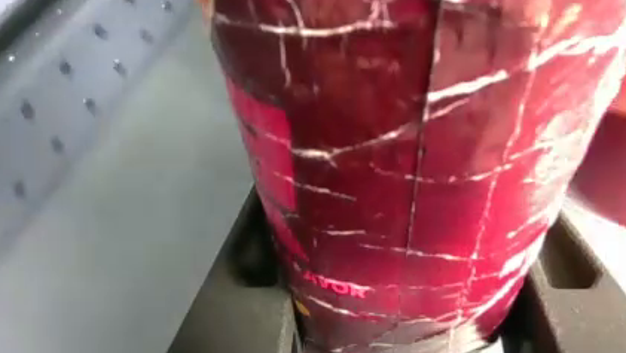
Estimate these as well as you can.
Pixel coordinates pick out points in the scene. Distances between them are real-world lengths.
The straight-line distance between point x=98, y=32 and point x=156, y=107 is 1.5 inches.
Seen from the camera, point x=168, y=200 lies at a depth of 8.8 inches.
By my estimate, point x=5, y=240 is 7.0 inches from the camera.
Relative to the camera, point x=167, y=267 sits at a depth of 8.0 inches.
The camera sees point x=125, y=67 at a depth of 8.2 inches.
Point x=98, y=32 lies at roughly 7.6 inches from the camera.
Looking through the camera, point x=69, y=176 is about 7.5 inches away.
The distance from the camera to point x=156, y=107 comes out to 8.7 inches.
